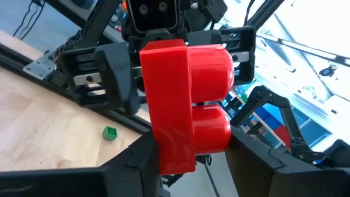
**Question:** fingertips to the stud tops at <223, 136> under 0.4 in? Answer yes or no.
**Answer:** No

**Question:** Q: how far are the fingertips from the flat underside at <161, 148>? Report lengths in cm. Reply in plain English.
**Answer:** The Euclidean distance from the gripper fingertips to the flat underside at <161, 148> is 3.0 cm.

